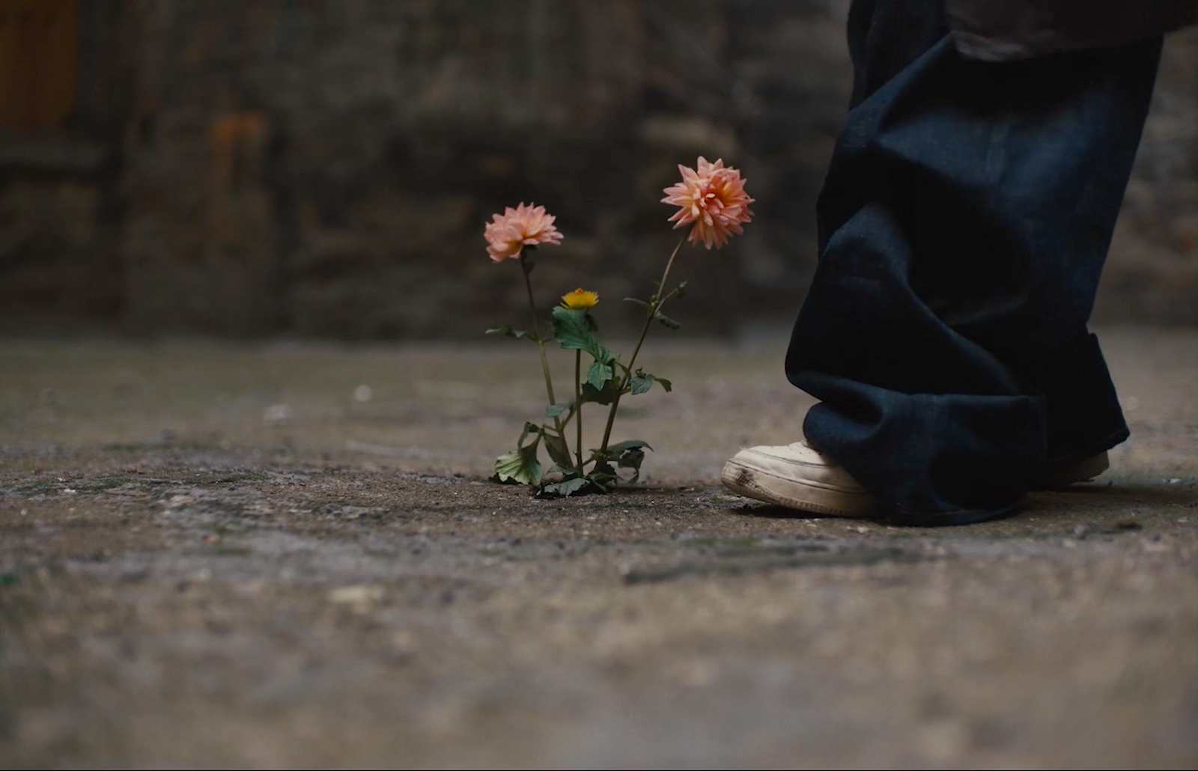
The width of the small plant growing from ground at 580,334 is 0.2 m.
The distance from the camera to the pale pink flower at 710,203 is 1.4 m.
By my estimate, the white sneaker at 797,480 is 1.3 m from the camera.
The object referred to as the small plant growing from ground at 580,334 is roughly 0.3 m long.
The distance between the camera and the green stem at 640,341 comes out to 1.5 m.
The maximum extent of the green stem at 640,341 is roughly 0.2 m.
